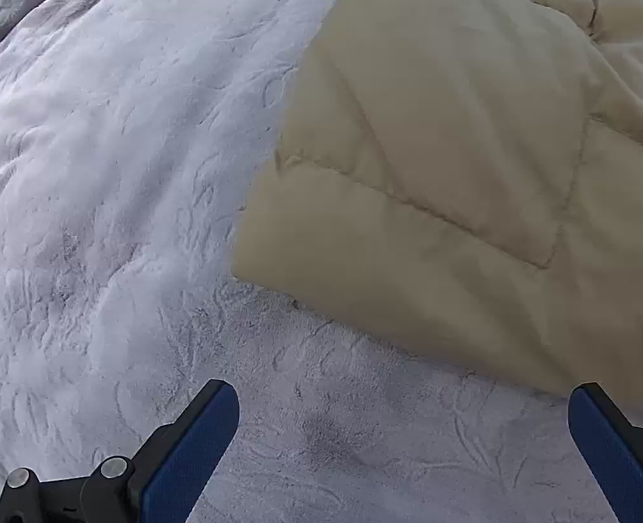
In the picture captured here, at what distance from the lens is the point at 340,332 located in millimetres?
159

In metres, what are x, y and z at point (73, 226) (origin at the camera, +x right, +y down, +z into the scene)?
(-0.145, -0.020, 0.198)

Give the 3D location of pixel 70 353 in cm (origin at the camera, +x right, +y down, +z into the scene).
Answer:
(-13.7, 4.7, 17.8)

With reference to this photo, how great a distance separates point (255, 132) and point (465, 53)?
10.8cm

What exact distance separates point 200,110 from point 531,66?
0.17 metres

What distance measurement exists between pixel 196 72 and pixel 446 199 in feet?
0.56

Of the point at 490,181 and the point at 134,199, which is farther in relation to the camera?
the point at 134,199

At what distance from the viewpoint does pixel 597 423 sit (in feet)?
0.24

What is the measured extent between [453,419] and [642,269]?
0.10 meters

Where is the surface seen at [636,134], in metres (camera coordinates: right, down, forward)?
(0.118, -0.051, 0.111)

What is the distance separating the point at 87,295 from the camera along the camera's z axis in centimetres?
18.6

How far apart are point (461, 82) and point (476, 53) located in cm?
1.6

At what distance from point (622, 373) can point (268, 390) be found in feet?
0.47

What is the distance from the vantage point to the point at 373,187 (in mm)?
133

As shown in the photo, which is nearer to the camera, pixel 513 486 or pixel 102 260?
pixel 513 486

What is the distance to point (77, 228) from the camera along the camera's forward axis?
19.7 centimetres

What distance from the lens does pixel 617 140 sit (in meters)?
0.11

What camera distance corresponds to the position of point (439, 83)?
0.414 feet

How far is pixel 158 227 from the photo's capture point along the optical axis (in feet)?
0.62

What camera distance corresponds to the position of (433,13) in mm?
134
